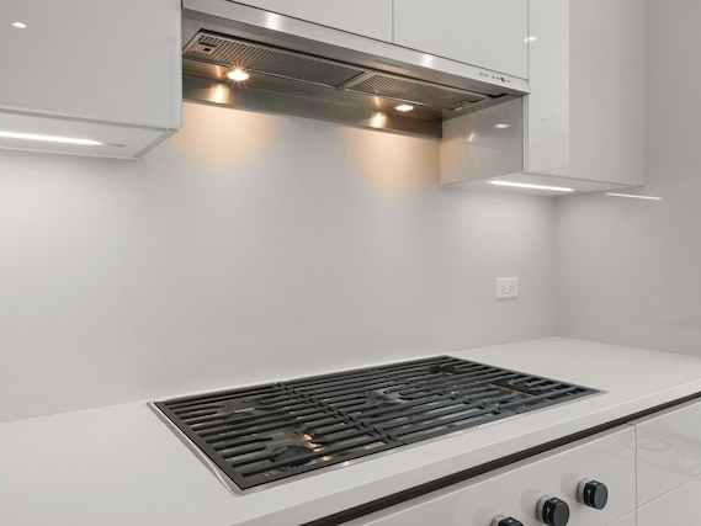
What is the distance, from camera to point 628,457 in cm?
123

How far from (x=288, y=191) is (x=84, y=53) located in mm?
689

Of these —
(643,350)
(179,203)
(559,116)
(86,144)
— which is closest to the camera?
(86,144)

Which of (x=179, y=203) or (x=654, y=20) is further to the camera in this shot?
(x=654, y=20)

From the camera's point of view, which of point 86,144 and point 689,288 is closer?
point 86,144

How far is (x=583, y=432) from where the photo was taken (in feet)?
3.90

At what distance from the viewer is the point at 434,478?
35.3 inches

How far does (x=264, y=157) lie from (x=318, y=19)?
17.2 inches

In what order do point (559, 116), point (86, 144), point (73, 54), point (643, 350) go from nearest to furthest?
point (73, 54), point (86, 144), point (559, 116), point (643, 350)

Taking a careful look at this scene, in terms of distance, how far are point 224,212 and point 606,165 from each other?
1.25 m

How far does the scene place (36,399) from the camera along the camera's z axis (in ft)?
3.77

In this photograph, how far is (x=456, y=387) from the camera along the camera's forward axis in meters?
1.39

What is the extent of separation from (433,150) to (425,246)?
1.08 feet

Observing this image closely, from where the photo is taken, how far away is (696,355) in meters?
1.77

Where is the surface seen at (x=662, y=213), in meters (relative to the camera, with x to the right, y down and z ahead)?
(1.09, -0.17, 1.85)

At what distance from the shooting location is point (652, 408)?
1.36m

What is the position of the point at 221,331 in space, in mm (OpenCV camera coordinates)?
(-343, 183, 1390)

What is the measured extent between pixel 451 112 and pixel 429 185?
25cm

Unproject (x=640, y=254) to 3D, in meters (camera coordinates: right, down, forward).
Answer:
(1.05, -0.03, 1.92)

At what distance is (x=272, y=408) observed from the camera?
121 centimetres

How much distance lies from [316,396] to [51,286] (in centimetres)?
66

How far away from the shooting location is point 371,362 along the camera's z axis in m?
1.67

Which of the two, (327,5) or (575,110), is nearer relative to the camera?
(327,5)
